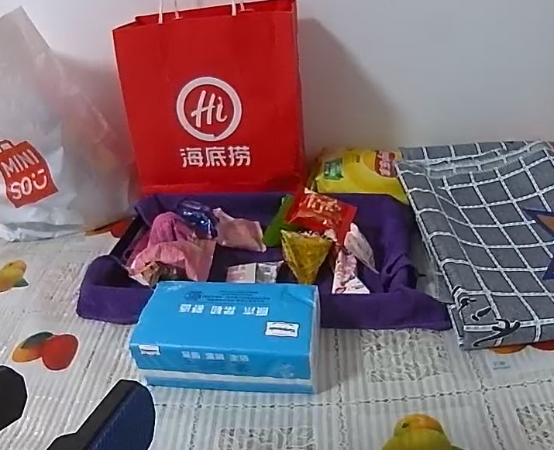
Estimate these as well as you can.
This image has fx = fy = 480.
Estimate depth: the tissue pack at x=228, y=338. 37.5 centimeters.
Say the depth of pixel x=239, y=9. 59.6 centimeters.
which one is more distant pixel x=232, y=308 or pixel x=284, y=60 Pixel x=284, y=60.
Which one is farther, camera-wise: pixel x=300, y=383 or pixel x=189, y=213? Pixel x=189, y=213.
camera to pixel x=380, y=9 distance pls 59.8 centimeters.
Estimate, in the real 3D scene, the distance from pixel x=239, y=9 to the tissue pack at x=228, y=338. 43.7 centimeters.
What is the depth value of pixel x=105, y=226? 66.7 centimeters.
